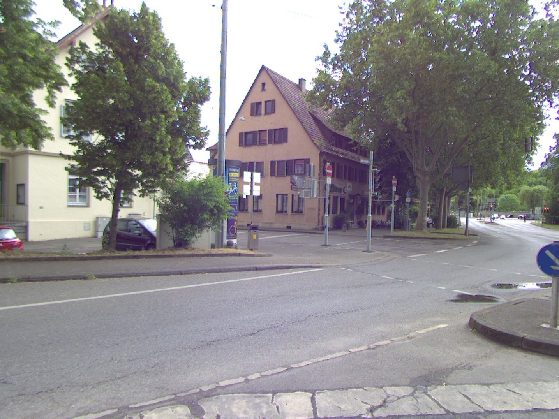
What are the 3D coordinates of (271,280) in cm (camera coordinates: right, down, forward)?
(-18, 151, 848)

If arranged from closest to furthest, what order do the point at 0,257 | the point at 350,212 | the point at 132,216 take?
1. the point at 0,257
2. the point at 132,216
3. the point at 350,212

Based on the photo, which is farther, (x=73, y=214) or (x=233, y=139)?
(x=233, y=139)

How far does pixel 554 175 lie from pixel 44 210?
8522 centimetres

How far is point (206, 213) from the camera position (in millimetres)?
11779

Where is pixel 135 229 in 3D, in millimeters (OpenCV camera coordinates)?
(-5853, 784, 15576)

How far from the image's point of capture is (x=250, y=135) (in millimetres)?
36053

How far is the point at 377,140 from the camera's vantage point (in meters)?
36.0

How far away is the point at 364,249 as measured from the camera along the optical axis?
1582 cm

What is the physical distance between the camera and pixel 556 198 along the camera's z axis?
78.2 metres

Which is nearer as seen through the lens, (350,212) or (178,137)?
(178,137)

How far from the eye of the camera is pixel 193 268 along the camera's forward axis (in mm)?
9168

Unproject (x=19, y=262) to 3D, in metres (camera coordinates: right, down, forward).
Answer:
(-5.91, 1.16, 8.65)

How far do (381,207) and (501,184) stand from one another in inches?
784

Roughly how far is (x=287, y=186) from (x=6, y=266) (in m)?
27.2

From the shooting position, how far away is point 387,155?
117ft

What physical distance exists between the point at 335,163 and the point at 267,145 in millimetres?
6451

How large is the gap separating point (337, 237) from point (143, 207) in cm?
1288

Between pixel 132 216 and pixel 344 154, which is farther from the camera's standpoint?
pixel 344 154

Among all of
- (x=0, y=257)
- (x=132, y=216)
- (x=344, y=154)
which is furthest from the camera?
(x=344, y=154)

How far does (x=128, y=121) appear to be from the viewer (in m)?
11.6

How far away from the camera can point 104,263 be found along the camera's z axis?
29.2ft

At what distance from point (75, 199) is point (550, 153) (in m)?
84.6
